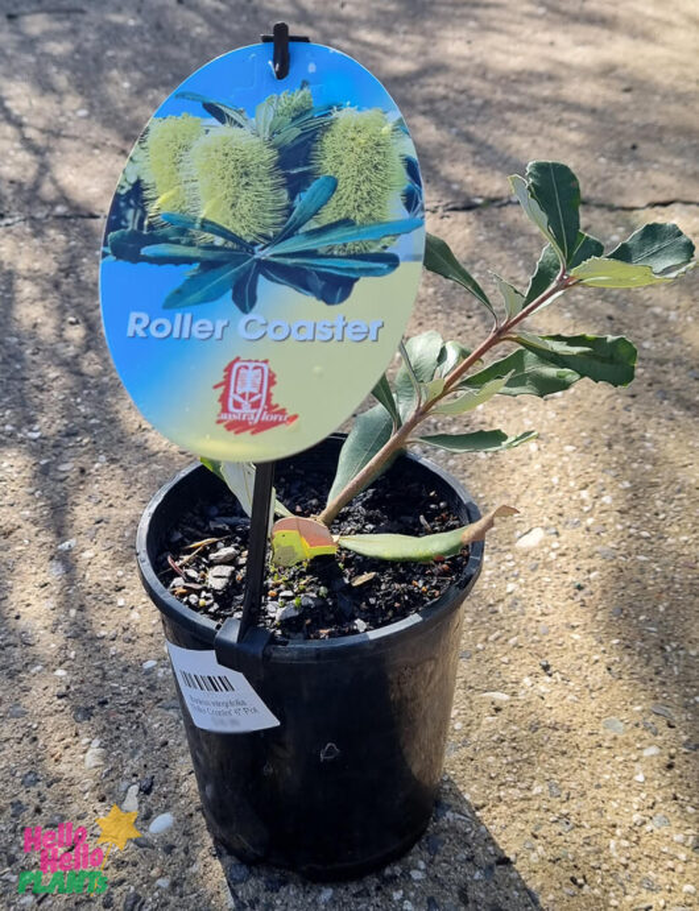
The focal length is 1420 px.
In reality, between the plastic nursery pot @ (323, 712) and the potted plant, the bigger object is the potted plant.
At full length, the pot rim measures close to 4.9 inches.
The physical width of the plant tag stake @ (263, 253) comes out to 4.3 inches.
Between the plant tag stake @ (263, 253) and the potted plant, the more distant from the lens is the potted plant.
